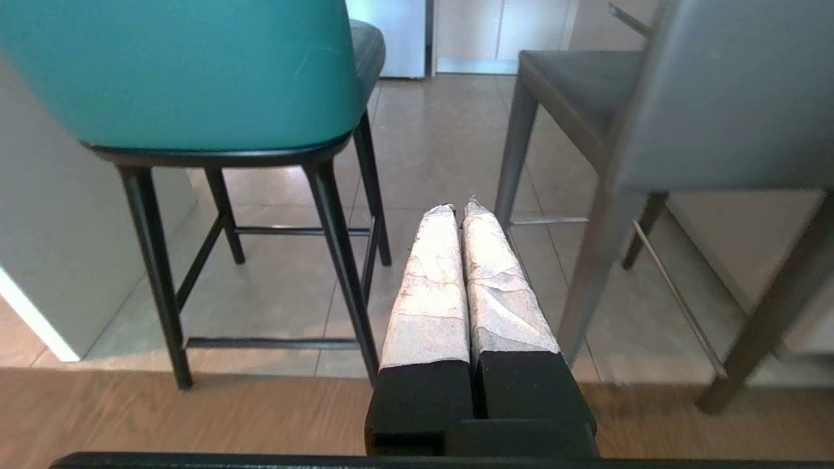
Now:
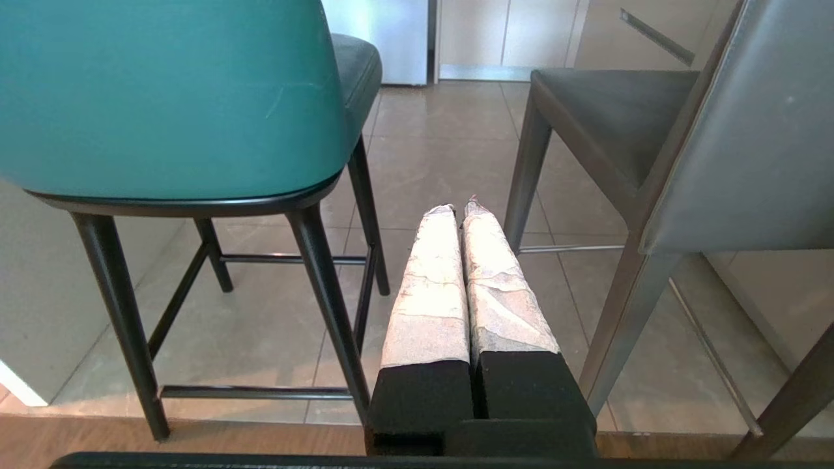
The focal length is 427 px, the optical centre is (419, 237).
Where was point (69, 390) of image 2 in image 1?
[99, 347]
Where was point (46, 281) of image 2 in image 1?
[78, 247]
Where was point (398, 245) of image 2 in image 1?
[399, 223]
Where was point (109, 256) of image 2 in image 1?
[148, 209]
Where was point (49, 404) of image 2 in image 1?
[82, 359]
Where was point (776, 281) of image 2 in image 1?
[746, 247]
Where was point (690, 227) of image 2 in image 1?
[645, 167]
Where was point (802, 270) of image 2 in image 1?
[767, 234]
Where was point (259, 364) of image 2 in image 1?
[272, 326]
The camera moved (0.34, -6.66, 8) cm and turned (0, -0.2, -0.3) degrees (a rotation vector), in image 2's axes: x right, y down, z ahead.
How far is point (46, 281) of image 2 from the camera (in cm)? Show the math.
Match in image 1: (78, 247)
Lens distortion: small
Corrected for the turn = (78, 247) rotated by (0, 0.2, 0.3) degrees = (80, 245)
Disparity in y = 245 - 281 = -36 px
Pixels from centre = 245 - 237 = 8 px
Depth = (focal length * move down - pixels from centre * move ahead) / disparity = (427 * (-6.66) - 8 * 8) / (-36) = (-2843.82 - 64) / (-36) = -2907.82 / (-36) = 80.8 cm
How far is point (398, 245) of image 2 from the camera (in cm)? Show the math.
Match in image 1: (399, 223)
Lens distortion: small
Corrected for the turn = (399, 223) rotated by (0, 0.2, 0.3) degrees = (401, 223)
Disparity in y = 223 - 245 = -22 px
Pixels from centre = 223 - 237 = -14 px
Depth = (focal length * move down - pixels from centre * move ahead) / disparity = (427 * (-6.66) - (-14) * 8) / (-22) = (-2843.82 - (-112)) / (-22) = -2731.82 / (-22) = 124.2 cm
